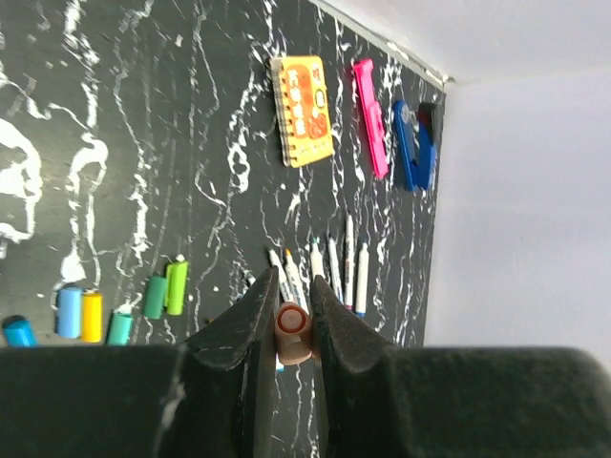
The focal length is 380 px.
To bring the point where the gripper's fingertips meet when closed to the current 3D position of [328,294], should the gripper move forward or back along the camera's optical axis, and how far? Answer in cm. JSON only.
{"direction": "back", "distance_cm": 3.4}

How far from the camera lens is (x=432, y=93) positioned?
26.93 inches

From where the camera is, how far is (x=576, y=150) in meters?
0.656

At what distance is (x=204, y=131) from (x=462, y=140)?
2.061ft

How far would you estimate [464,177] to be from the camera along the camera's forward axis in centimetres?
76.2

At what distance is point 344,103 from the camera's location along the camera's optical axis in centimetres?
46.0

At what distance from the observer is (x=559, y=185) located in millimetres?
670

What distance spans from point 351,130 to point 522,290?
49.1 cm

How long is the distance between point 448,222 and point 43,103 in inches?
28.82

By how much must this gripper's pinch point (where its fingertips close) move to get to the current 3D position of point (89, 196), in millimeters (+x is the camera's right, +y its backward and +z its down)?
(-134, -91, -42)

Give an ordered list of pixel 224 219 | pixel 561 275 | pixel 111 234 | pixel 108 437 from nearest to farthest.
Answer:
1. pixel 108 437
2. pixel 111 234
3. pixel 224 219
4. pixel 561 275

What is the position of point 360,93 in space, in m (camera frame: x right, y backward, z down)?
(0.079, -0.481, -0.178)

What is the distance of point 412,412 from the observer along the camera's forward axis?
0.100 feet

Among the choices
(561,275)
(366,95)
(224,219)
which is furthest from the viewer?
(561,275)

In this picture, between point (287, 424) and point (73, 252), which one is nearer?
point (73, 252)

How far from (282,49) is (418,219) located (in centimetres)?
43.6

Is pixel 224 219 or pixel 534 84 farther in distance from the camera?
pixel 534 84

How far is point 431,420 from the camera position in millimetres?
30

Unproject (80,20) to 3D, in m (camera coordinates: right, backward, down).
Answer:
(-0.133, -0.225, -0.129)

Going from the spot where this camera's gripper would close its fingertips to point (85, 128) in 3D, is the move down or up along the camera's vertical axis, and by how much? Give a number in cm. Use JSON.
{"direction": "up", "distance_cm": 8.4}

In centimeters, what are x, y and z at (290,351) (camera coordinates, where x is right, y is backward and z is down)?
(-0.3, -12.7, 4.1)

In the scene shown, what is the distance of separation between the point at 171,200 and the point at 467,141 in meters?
0.667

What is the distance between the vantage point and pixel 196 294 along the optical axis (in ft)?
1.036

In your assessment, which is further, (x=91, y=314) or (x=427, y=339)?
(x=427, y=339)

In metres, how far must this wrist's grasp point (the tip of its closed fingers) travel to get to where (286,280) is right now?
0.256

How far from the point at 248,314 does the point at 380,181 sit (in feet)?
1.603

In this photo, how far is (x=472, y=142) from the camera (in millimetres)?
755
